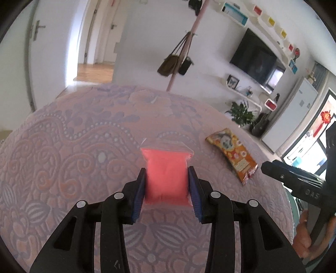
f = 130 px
<question>From where this photo was taken, how far away is the pink plastic packet at (166, 172)?</question>
<answer>4.2 inches.</answer>
<question>Say the depth of pixel (181, 201).</question>
<answer>3.8 inches.</answer>
<question>what depth is pixel (166, 71) at</question>
<answer>44.8 inches.</answer>
<question>how far away is pixel (242, 85) from the camera in this shot</question>
<answer>61.8 inches.</answer>
<question>I'd like to know the distance between the pink plastic packet at (166, 172) and pixel (139, 84).</question>
<answer>63.2 inches.</answer>
<question>Depth difference? pixel (139, 84) vs. pixel (241, 157).</question>
<answer>50.8 inches.</answer>
